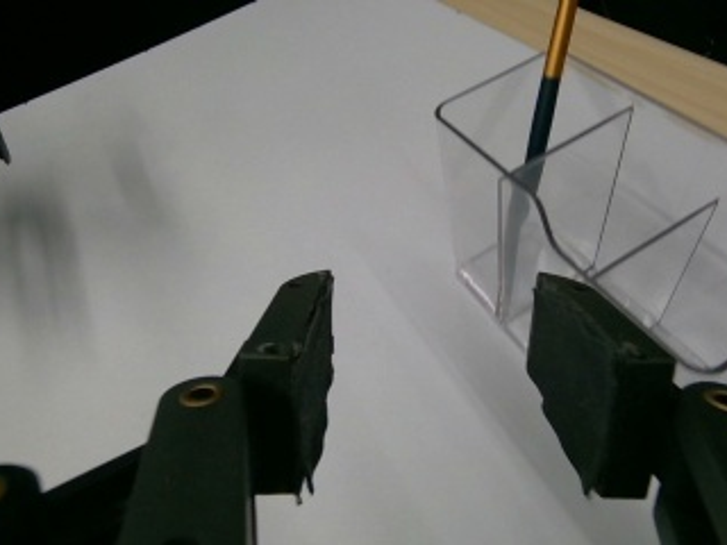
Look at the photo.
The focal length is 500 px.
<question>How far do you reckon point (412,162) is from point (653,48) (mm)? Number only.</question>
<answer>239</answer>
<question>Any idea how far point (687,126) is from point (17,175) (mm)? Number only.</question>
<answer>509</answer>
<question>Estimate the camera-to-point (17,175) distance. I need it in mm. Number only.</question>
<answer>426</answer>
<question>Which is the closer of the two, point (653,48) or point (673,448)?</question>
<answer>point (673,448)</answer>
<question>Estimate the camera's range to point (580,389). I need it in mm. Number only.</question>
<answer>79</answer>
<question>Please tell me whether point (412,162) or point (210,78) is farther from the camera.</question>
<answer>point (210,78)</answer>
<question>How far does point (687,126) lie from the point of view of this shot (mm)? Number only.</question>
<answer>294</answer>
